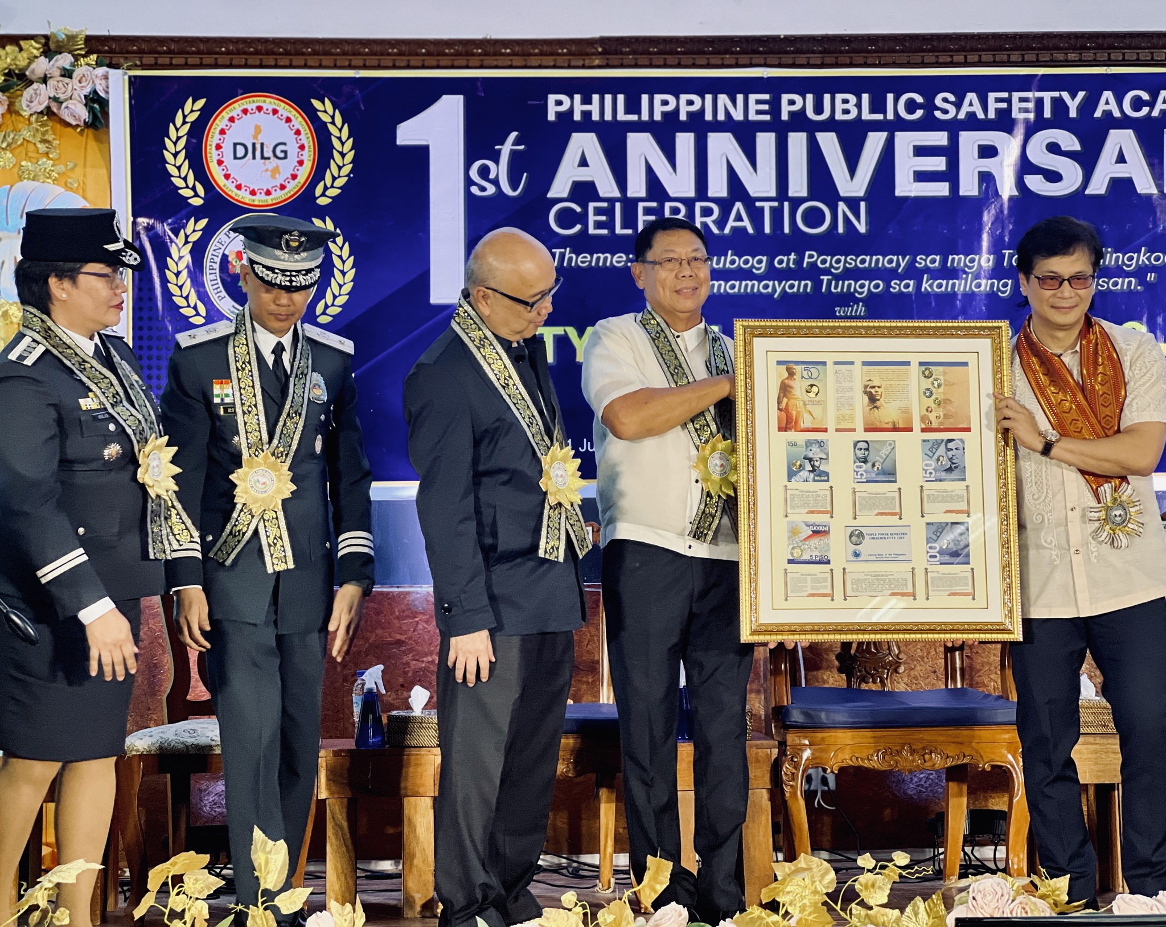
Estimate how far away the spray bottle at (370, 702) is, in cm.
384.2
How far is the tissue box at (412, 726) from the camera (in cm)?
377.5
